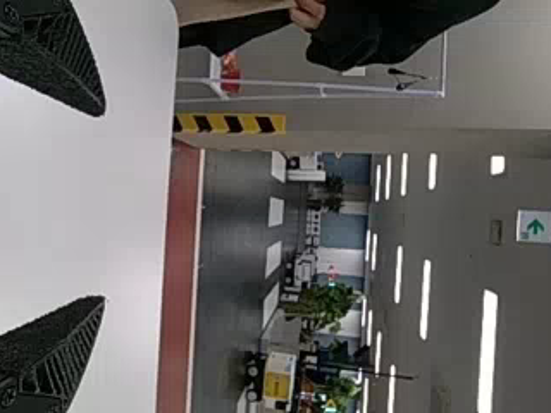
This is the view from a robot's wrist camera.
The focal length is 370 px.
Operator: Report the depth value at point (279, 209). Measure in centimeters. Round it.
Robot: 821 cm or so.
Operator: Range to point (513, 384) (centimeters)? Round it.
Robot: Maybe 330 cm.
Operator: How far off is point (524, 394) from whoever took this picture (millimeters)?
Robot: Depth: 3152 mm.
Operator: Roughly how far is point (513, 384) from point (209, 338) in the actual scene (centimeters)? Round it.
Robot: approx 273 cm
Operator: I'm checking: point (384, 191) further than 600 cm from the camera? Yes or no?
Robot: Yes.
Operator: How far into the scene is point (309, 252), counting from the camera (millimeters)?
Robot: Estimated at 9395 mm.
